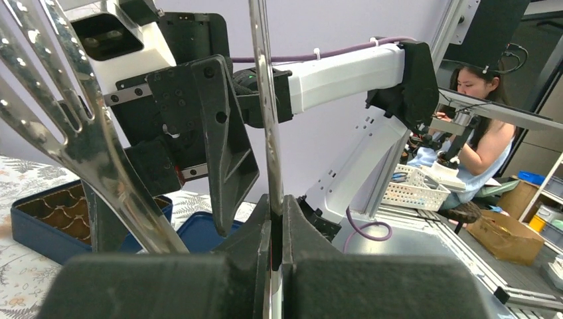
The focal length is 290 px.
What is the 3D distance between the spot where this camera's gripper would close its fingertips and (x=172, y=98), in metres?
0.127

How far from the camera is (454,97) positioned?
0.831 m

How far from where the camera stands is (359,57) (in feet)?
1.201

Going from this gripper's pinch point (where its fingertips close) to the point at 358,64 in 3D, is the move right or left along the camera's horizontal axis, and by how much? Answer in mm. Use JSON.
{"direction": "right", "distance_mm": 99}

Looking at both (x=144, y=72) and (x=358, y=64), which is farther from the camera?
(x=358, y=64)

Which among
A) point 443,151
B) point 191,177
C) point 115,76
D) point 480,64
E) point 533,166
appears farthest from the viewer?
point 533,166

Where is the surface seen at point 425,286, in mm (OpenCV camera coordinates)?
(16, 14, 32)

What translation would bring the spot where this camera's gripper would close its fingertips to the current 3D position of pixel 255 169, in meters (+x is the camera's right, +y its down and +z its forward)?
(-0.022, -0.013, 0.101)

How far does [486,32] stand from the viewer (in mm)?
761

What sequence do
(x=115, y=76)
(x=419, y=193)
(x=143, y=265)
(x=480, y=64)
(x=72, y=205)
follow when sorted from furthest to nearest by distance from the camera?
(x=419, y=193), (x=480, y=64), (x=72, y=205), (x=115, y=76), (x=143, y=265)

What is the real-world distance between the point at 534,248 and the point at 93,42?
3.675 m

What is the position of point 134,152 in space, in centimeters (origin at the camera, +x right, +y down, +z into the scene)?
(-12.1, -0.8, 23.1)

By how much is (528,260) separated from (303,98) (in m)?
3.502

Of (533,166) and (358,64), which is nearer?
(358,64)

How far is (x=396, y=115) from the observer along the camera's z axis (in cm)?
42.5

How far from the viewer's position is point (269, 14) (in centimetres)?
65.5

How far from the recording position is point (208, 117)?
0.200 meters

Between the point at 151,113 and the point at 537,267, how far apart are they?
3770mm

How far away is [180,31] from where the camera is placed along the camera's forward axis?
10.53 inches

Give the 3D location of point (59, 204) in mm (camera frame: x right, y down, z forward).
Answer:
(-399, 74, 503)

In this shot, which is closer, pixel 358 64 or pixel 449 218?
pixel 358 64

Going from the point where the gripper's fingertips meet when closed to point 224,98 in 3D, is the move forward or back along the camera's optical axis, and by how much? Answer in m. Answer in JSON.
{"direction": "forward", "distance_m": 0.053}

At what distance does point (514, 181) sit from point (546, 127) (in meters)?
3.327

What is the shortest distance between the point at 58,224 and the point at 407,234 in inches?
32.05

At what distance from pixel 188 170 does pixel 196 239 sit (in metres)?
0.356

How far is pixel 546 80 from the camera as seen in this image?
3671mm

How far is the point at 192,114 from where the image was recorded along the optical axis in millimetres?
224
